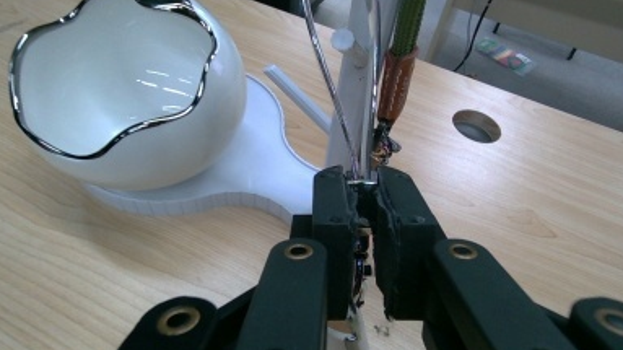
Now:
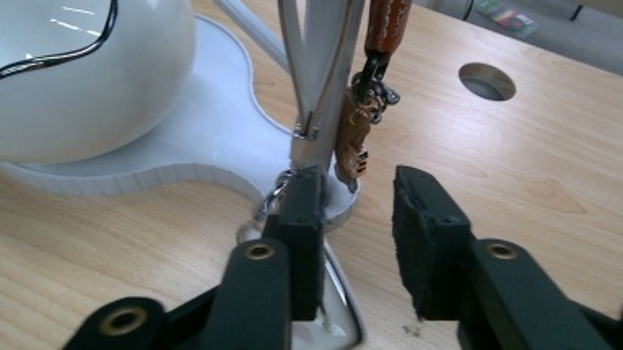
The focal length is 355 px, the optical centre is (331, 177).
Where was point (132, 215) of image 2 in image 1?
[192, 231]
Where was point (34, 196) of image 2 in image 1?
[117, 215]
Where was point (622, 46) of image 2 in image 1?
[617, 84]
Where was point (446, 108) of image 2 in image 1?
[441, 148]
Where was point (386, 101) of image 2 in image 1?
[391, 150]
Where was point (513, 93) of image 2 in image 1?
[498, 136]
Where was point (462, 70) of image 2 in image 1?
[456, 116]
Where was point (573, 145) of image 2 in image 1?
[548, 181]
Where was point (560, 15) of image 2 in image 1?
[557, 54]
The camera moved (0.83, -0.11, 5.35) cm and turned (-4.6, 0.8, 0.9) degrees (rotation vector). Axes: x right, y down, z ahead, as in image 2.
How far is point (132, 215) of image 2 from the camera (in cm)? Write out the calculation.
Match in image 1: (192, 231)
Lens distortion: small
Corrected for the turn = (192, 231) rotated by (4.6, -0.8, -0.9) degrees = (188, 205)
Parallax in x = 188 − 132 = 56 px
Pixels from centre = 188 − 331 = -143 px
Depth = (focal length × move right − pixels from centre × move ahead) / parallax = (355 × 0.83 − (-143) × 5.35) / 56 = (294.65 − (-765.05)) / 56 = 1059.7 / 56 = 18.9 cm
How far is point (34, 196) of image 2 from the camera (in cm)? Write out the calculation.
Match in image 1: (117, 215)
Lens distortion: small
Corrected for the turn = (117, 215) rotated by (4.6, -0.8, -0.9) degrees = (112, 190)
Parallax in x = 112 − 34 = 78 px
Pixels from centre = 112 − 331 = -219 px
Depth = (focal length × move right − pixels from centre × move ahead) / parallax = (355 × 0.83 − (-219) × 5.35) / 78 = (294.65 − (-1171.65)) / 78 = 1466.3 / 78 = 18.8 cm
